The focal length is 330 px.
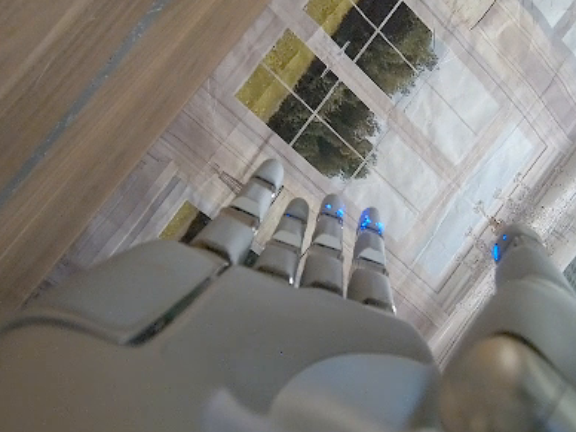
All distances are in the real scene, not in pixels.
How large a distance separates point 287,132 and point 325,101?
0.299ft

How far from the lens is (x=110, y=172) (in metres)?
0.568

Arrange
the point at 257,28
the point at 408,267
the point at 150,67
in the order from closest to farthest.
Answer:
the point at 150,67, the point at 257,28, the point at 408,267

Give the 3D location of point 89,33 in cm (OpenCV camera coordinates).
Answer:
(-16.3, -14.5, 32.4)

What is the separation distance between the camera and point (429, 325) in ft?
2.218

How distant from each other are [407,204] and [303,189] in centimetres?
21.4

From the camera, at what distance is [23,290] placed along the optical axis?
2.031ft

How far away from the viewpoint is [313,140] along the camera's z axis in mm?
631

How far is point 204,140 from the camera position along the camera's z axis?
2.085 feet

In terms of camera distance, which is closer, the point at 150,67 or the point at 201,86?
the point at 150,67

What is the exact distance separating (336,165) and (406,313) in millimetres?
334

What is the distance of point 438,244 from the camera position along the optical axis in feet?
2.152

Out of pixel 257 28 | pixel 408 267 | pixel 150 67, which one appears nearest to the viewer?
pixel 150 67

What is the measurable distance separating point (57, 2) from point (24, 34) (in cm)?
3.1

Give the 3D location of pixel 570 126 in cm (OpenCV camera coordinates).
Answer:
(62.1, -18.3, 61.0)

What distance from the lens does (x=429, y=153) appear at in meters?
0.626

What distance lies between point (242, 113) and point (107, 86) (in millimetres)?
255

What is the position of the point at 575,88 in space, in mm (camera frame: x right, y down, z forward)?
(619, -257, 594)

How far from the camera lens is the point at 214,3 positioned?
17.65 inches

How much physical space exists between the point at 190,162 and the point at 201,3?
0.887 feet

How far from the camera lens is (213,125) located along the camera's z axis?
2.068ft

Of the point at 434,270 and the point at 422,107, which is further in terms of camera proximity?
the point at 434,270

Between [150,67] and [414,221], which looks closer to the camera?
[150,67]
